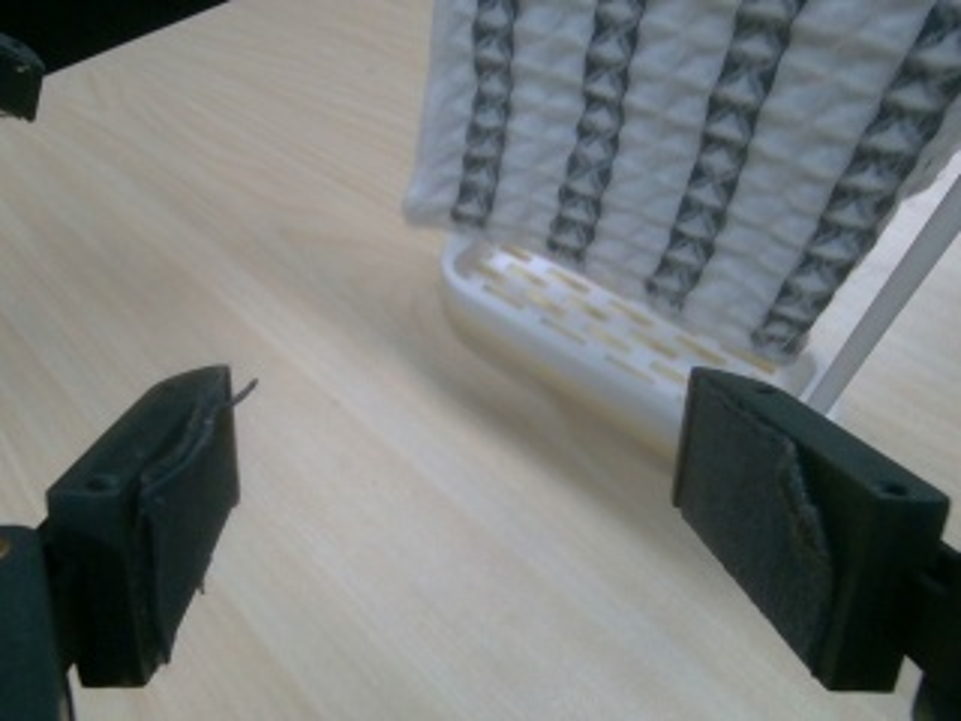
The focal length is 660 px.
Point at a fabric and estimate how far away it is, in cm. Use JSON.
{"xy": [689, 142], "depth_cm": 17.9}
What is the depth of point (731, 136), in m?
0.170
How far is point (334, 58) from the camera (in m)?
0.468
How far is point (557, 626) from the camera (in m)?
0.211
